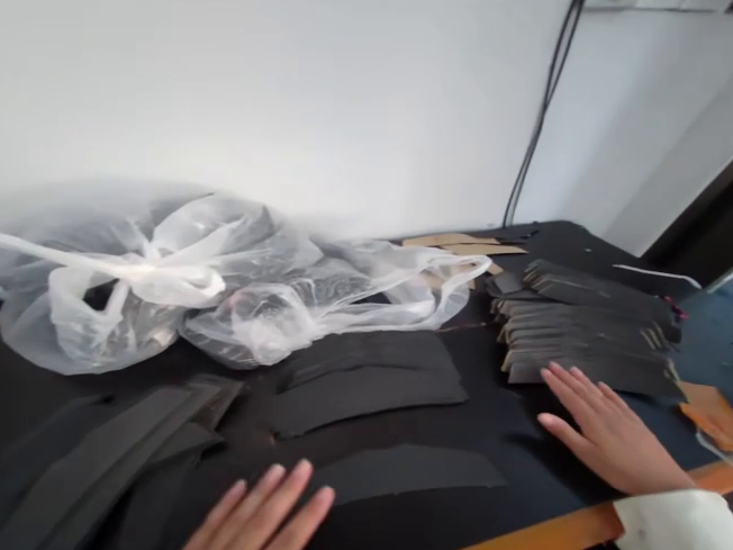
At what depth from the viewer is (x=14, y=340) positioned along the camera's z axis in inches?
14.93

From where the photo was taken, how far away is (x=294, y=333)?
404 millimetres

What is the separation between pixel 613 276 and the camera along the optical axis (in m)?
0.626

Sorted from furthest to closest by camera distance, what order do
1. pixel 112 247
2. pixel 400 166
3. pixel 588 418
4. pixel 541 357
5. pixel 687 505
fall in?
1. pixel 400 166
2. pixel 541 357
3. pixel 112 247
4. pixel 588 418
5. pixel 687 505

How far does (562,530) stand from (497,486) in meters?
0.061

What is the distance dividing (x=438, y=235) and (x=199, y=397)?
593 millimetres

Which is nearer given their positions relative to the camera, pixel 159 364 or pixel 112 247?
pixel 112 247

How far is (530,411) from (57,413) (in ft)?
1.709

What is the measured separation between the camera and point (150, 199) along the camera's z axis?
42.9 cm

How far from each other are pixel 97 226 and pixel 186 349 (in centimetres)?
22.0

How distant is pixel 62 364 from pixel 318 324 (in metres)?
0.289

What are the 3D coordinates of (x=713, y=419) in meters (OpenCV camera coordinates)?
(0.379, 0.210, 0.390)

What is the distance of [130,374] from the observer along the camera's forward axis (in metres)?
0.429

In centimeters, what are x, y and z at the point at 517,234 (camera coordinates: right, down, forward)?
(31.6, -10.7, 77.9)

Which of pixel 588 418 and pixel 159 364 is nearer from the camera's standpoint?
pixel 588 418

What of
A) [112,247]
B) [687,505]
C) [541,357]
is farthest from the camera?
[541,357]

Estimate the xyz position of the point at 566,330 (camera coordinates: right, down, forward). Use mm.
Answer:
(266, 100, 481)

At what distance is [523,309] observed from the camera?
1.685 feet

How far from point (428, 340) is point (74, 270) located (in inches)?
15.67

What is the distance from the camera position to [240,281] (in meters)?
0.454

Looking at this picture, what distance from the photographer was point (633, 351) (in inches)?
18.09

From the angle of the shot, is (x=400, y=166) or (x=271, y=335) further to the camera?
(x=400, y=166)

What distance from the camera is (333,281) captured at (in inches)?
16.35
